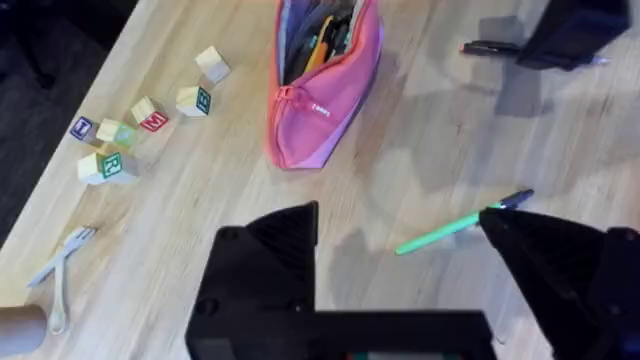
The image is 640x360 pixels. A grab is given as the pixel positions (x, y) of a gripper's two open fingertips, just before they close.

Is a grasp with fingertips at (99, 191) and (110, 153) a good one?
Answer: Yes

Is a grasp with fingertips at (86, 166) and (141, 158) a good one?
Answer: Yes

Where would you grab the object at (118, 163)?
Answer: [[87, 185], [138, 163]]

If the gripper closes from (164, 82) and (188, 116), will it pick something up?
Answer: No

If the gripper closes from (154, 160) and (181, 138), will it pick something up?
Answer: No

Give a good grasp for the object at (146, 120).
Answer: [[140, 128], [169, 105]]

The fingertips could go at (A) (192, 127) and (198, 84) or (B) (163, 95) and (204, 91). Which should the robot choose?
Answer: A

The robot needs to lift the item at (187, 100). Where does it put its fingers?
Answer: [[190, 130], [201, 82]]

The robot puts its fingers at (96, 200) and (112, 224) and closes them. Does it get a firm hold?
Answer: No

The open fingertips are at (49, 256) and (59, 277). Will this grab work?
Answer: Yes

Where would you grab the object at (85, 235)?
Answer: [[60, 240], [76, 264]]

